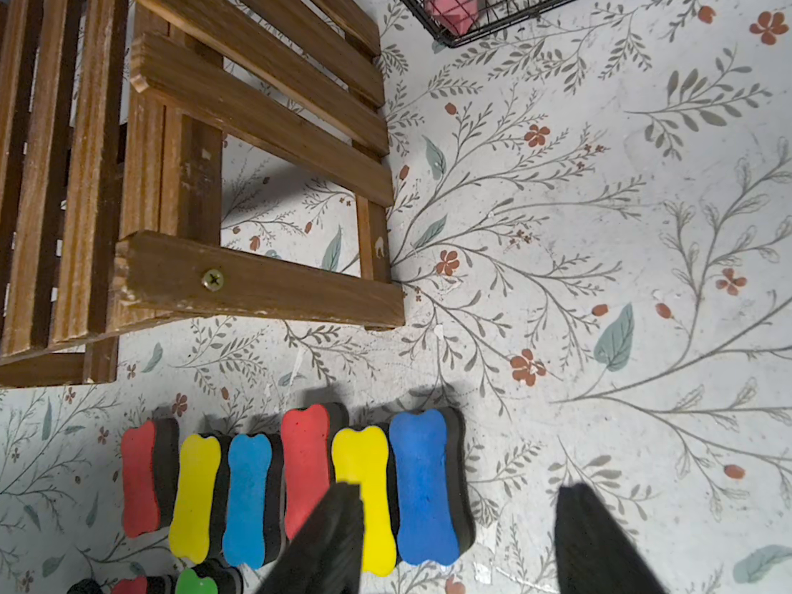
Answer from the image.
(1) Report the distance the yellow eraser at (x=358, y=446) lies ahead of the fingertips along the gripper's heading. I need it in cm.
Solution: 13.5
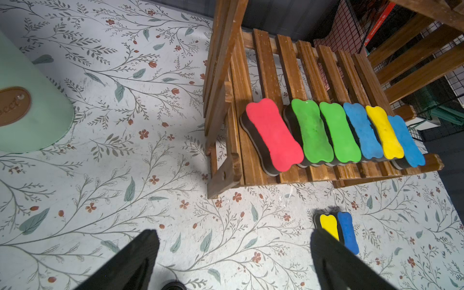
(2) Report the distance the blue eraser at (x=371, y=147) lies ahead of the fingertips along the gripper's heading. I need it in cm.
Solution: 10.2
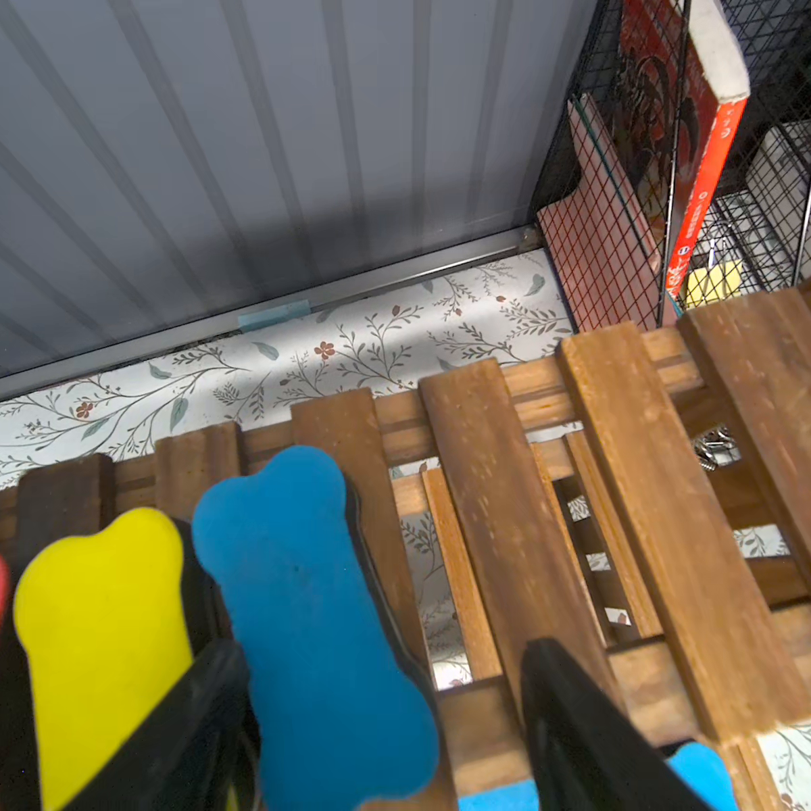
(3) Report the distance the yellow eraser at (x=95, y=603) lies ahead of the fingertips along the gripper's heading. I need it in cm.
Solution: 0.9
